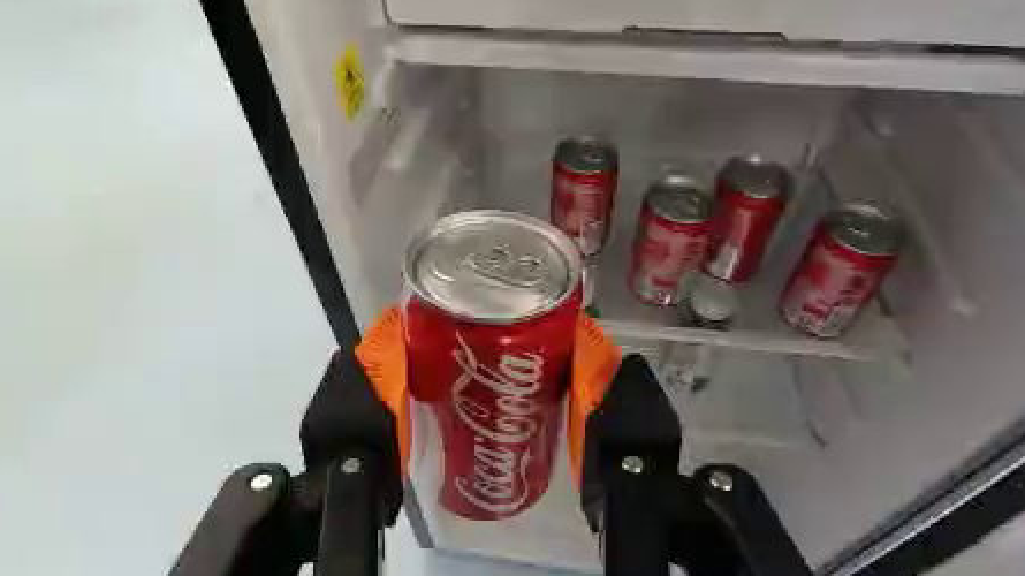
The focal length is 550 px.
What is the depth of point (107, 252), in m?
1.08
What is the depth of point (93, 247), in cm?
108.8
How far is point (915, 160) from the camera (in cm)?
43.3
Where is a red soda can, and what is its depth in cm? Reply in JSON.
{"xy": [855, 245], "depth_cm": 39.3}
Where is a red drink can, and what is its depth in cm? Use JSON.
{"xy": [671, 238], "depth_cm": 42.1}
